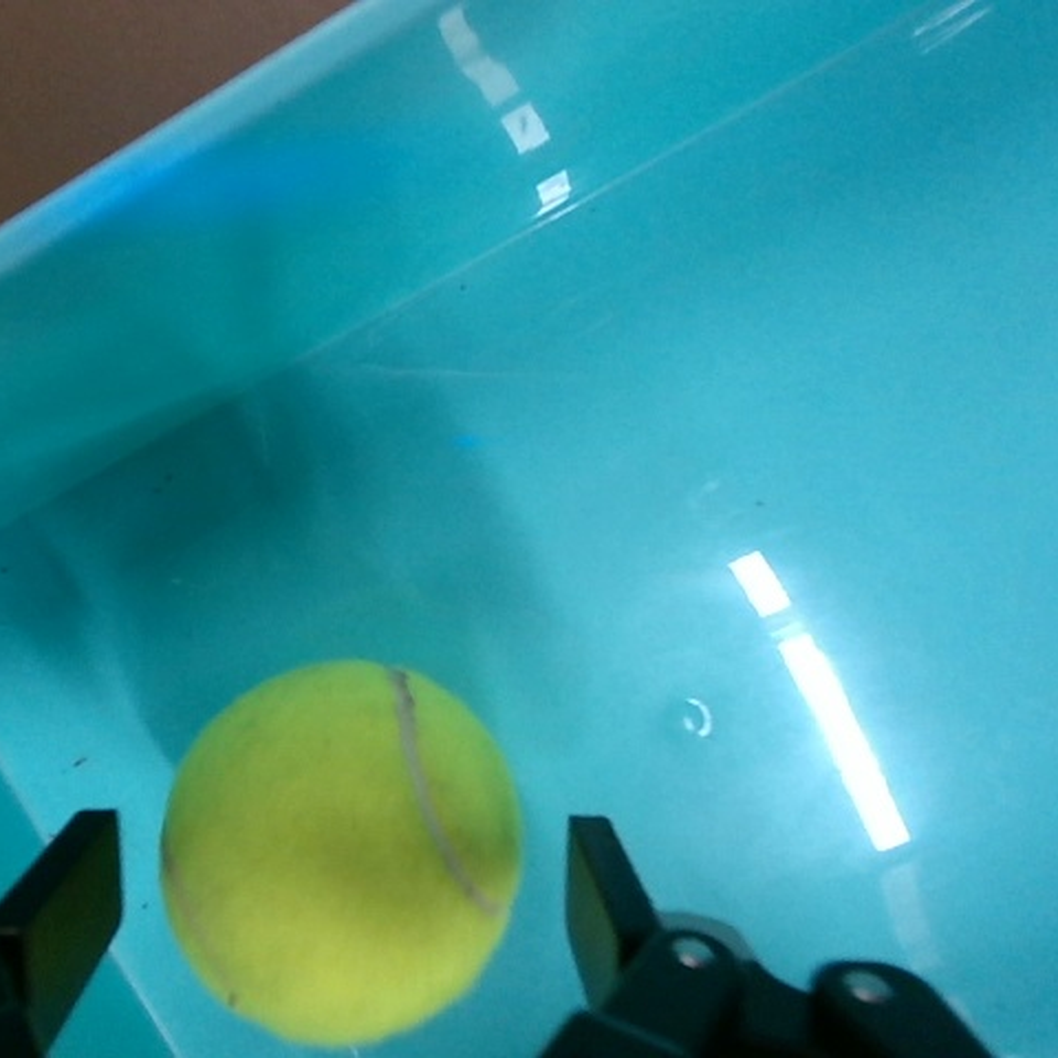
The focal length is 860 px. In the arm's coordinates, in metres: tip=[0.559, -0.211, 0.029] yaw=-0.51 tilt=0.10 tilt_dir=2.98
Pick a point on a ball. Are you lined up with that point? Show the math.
Ball: pixel (340, 847)
Spot straight below the gripper: (350, 842)
Gap right in the image ≈ 0.003 m
Gap up in the image ≈ 0.013 m
Image right, in the arm's axes = (cos(yaw), sin(yaw)) = (cos(-0.51), sin(-0.51)) = (0.873, -0.488)
Image up, in the arm's axes = (-sin(yaw), cos(yaw)) = (0.488, 0.873)
Move = gap right × image right + gap up × image up = 0.003 × (0.873, -0.488) + 0.013 × (0.488, 0.873) = (0.009, 0.010) m
New position = tip + move = (0.559, -0.211) + (0.009, 0.010) = (0.568, -0.201) m
Length of the move = √(0.009² + 0.010²) = 0.013 m
Lined up (within 0.02 m)? 0.013 < 0.02, so yes
